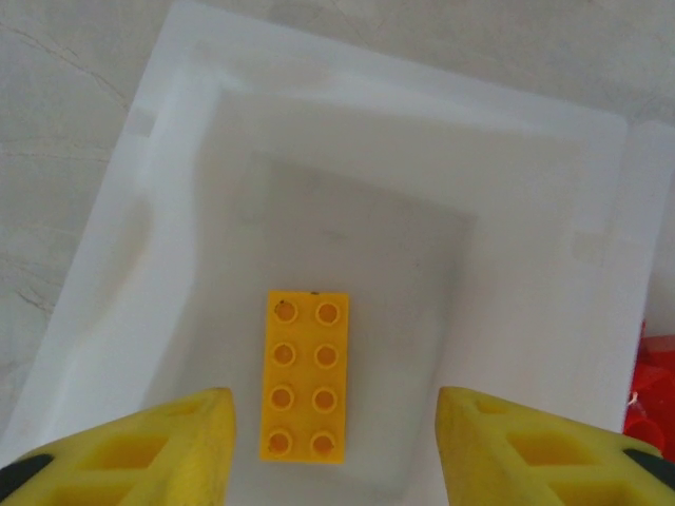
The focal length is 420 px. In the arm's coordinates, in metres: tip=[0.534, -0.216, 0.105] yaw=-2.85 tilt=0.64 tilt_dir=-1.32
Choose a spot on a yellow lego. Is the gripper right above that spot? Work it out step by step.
Yellow lego: at (306, 343)
Going straight down, the gripper lands at: (328, 378)
Offset right in the image ≈ -0.008 m
Offset up in the image ≈ 0.013 m
Image right, in the arm's axes = (cos(yaw), sin(yaw)) = (cos(-2.85), sin(-2.85)) = (-0.958, -0.287)
Image up, in the arm's axes = (-sin(yaw), cos(yaw)) = (0.287, -0.958)
Move = offset right × image right + offset up × image up = -0.008 × (-0.958, -0.287) + 0.013 × (0.287, -0.958) = (0.011, -0.010) m
Target = tip + move = (0.534, -0.216) + (0.011, -0.010) = (0.545, -0.226) m
Length of the move = √(0.011² + (-0.010)²) = 0.015 m
Lined up (within 0.02 m)? 0.015 < 0.02, so yes
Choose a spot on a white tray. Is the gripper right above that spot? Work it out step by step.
White tray: at (483, 216)
Going straight down, the gripper lands at: (328, 378)
Offset right in the image ≈ 0.064 m
Offset up in the image ≈ 0.062 m
Image right, in the arm's axes = (cos(yaw), sin(yaw)) = (cos(-2.85), sin(-2.85)) = (-0.958, -0.287)
Image up, in the arm's axes = (-sin(yaw), cos(yaw)) = (0.287, -0.958)
Move = offset right × image right + offset up × image up = 0.064 × (-0.958, -0.287) + 0.062 × (0.287, -0.958) = (-0.044, -0.078) m
Target = tip + move = (0.534, -0.216) + (-0.044, -0.078) = (0.490, -0.294) m
Length of the move = √((-0.044)² + (-0.078)²) = 0.090 m
Lined up (within 0.02 m)? 0.090 ≥ 0.02, so no
